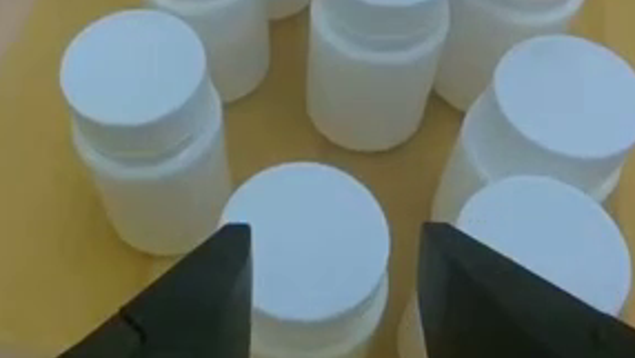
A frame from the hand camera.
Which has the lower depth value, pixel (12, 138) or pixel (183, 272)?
Pixel (183, 272).
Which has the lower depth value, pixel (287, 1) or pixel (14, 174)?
Pixel (14, 174).
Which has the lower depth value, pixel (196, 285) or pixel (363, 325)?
Pixel (196, 285).
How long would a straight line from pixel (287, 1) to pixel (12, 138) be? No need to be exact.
Approximately 118 millimeters.
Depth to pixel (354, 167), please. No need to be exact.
Approximately 239 millimeters.
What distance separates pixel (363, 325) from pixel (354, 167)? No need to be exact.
Approximately 88 millimeters.
